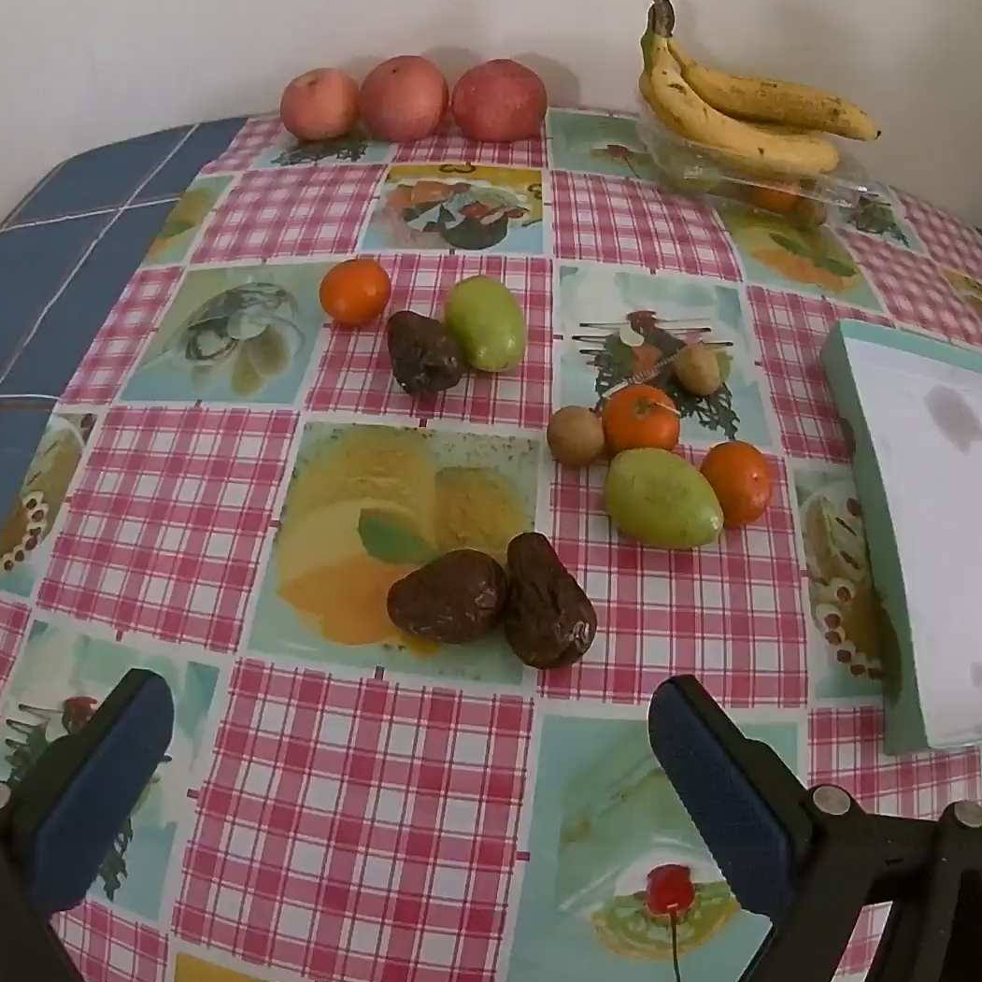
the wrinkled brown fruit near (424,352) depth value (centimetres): 25.2
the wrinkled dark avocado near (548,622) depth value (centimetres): 19.3
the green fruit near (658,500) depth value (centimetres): 20.8
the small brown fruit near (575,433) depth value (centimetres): 23.8
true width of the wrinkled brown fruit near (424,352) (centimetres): 3.1
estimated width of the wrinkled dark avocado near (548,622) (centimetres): 3.1
